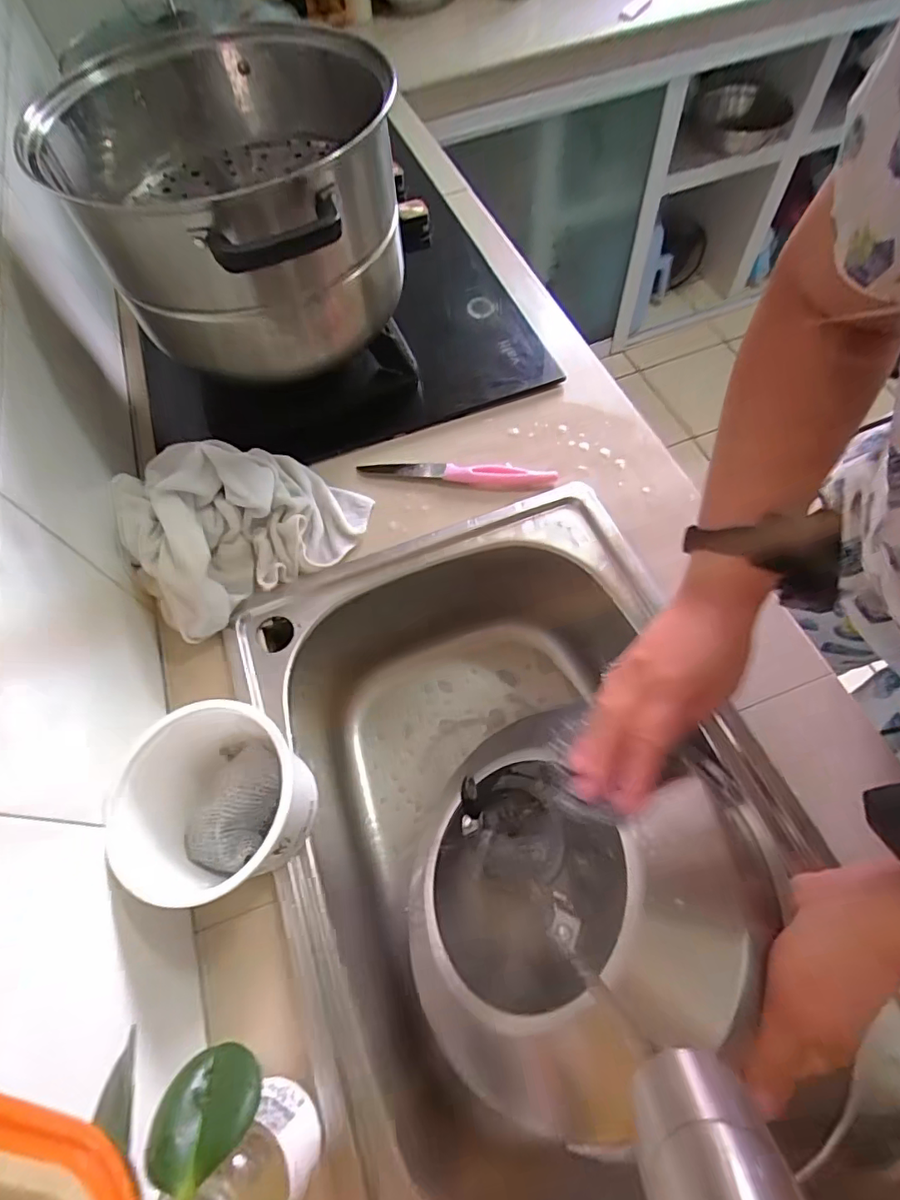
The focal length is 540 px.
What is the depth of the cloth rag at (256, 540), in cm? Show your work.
Edge pixels: (163, 619), (370, 498)
Real size ≈ 21.7 cm
Apparent size = sqrt((370 - 163)^2 + (619 - 498)^2) = 240 px
Depth = focal length * real size / apparent size = 540 * 21.7 / 240 = 48.8 cm
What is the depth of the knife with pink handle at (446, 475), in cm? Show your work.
Edge pixels: (359, 473), (559, 480)
Real size ≈ 19.8 cm
Apparent size = sqrt((559 - 359)^2 + (480 - 473)^2) = 200 px
Depth = focal length * real size / apparent size = 540 * 19.8 / 200 = 53.5 cm
